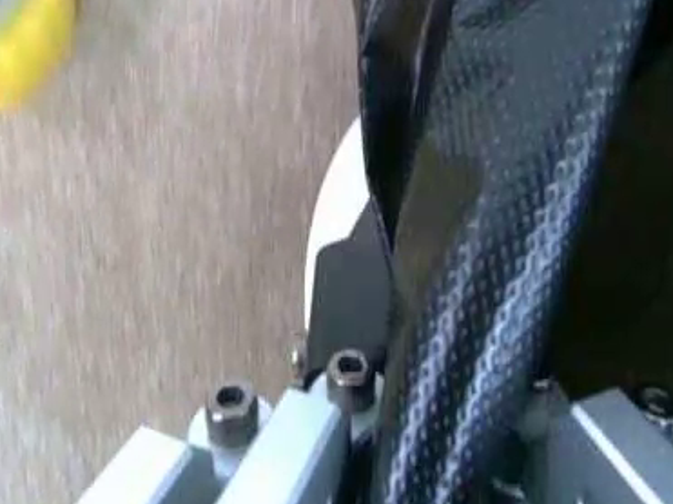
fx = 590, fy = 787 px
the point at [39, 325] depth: 35.0 centimetres
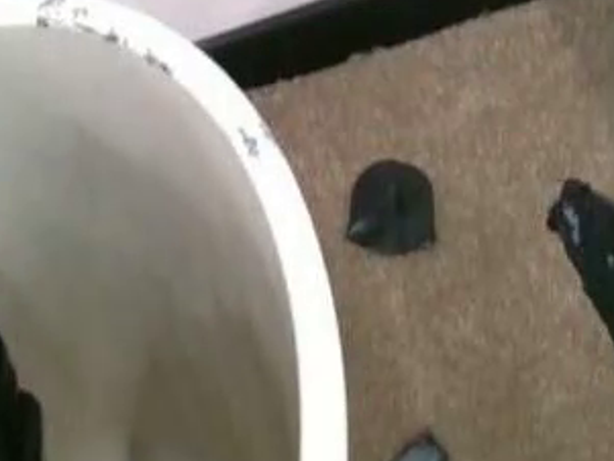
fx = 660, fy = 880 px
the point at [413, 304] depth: 47.2 centimetres
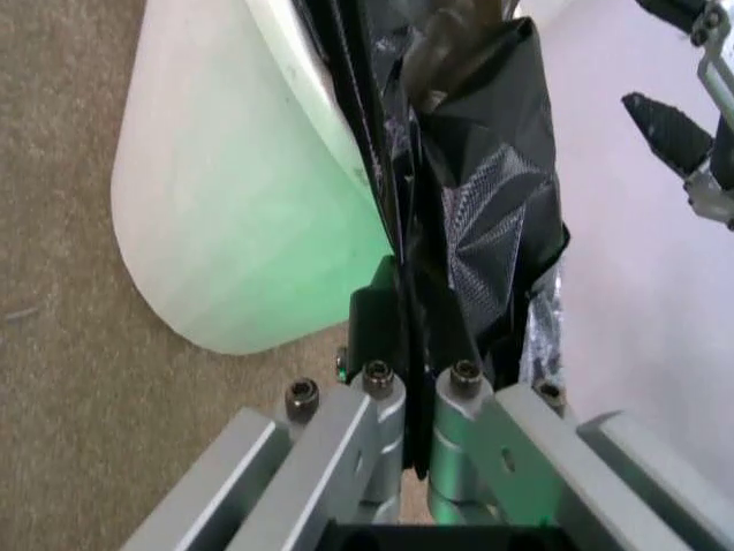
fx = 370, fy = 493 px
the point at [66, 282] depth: 27.9 centimetres
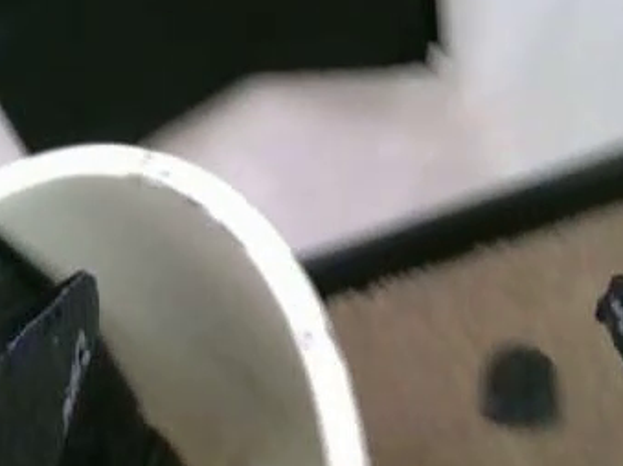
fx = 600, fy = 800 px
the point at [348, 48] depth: 42.1 centimetres
